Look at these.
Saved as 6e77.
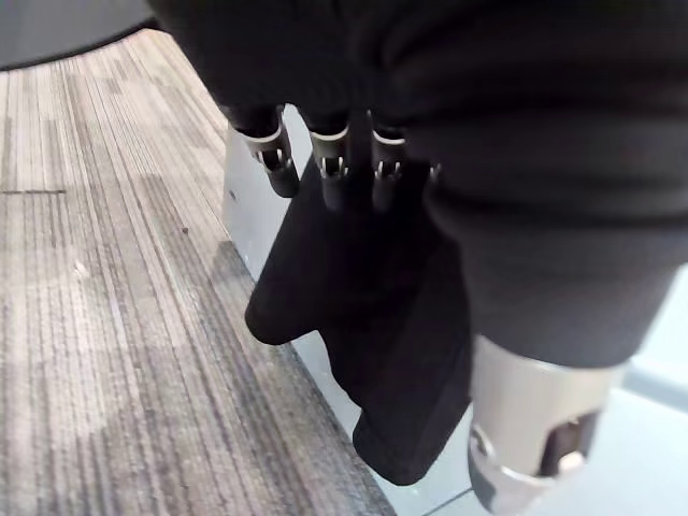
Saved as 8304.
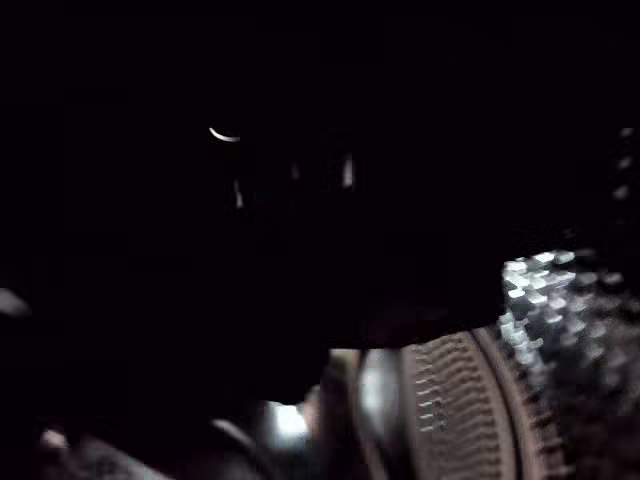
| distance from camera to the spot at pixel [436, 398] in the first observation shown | 6.5 inches. |
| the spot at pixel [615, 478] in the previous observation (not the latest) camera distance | 5.2 inches. |
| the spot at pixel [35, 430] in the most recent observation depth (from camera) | 7.0 inches. |
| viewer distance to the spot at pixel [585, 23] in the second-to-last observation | 1.5 inches. |
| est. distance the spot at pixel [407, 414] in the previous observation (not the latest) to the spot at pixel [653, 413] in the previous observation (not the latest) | 4.0 inches. |
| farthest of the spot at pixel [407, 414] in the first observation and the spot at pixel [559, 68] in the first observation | The spot at pixel [407, 414] in the first observation. |
